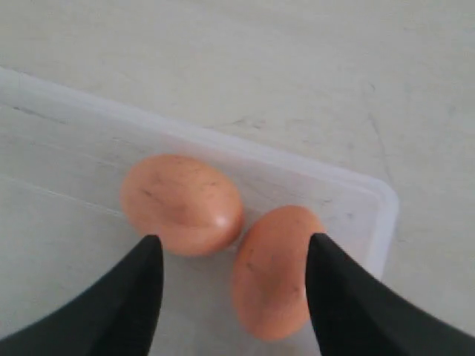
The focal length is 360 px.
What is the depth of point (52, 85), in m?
0.212
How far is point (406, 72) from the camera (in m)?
0.216
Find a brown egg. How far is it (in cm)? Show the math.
Position in the image: (177, 198)
Opposite edges: (128, 172), (237, 236)
Apparent span = sqrt((237 - 128)^2 + (236 - 172)^2) = 126 px
Real span: about 5.6 cm
Depth = focal length * real span / apparent span = 360 * 5.6 / 126 = 16.0 cm
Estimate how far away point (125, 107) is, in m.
0.209
